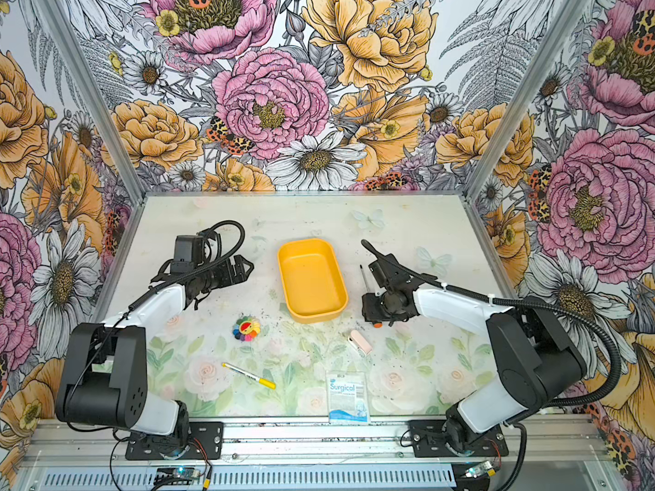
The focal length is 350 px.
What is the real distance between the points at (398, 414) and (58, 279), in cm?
86.6
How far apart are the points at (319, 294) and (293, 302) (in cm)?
8.7
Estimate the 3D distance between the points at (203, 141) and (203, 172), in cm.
12.6
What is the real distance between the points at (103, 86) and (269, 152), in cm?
50.5
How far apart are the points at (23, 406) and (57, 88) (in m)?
0.72
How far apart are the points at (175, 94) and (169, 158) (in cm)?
24.2
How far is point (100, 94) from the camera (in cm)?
98.3
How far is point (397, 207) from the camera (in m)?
1.21
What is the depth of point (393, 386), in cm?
82.8
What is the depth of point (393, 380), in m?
0.84
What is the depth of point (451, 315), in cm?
59.3
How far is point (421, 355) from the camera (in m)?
0.88
